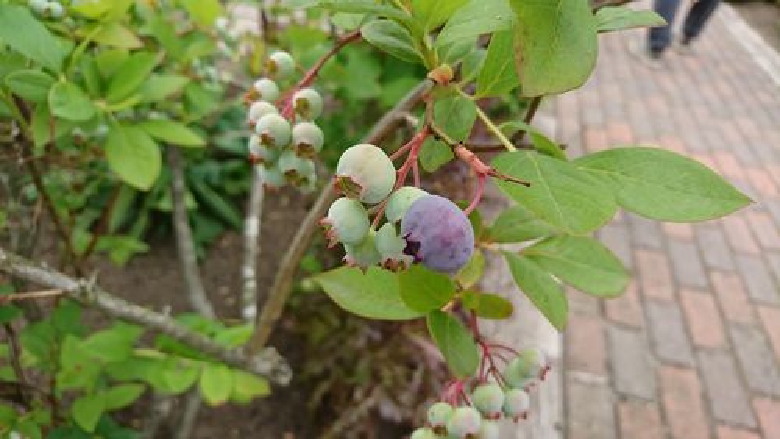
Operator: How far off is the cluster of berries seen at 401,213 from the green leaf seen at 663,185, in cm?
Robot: Roughly 5.5cm
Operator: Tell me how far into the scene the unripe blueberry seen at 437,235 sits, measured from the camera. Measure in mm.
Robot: Roughly 166mm
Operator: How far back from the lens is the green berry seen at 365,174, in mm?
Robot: Roughly 169mm
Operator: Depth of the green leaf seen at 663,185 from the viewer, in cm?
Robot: Roughly 18.5cm
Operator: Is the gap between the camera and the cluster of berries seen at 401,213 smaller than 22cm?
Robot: Yes
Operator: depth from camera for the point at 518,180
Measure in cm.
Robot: Roughly 17.0cm
